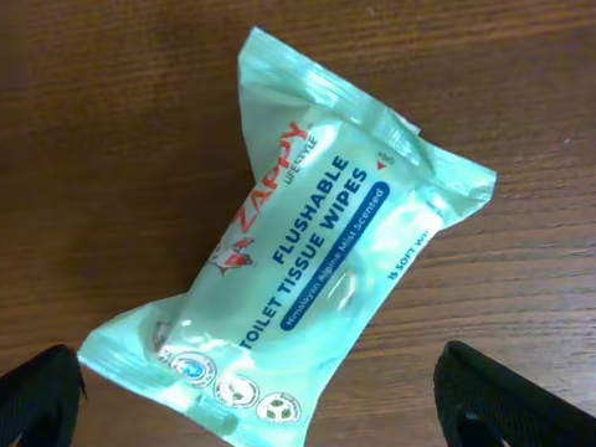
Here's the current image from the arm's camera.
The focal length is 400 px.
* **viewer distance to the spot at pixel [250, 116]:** 0.112m
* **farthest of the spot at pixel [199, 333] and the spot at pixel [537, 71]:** the spot at pixel [537, 71]
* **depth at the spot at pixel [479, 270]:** 0.148m
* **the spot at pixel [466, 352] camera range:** 0.089m
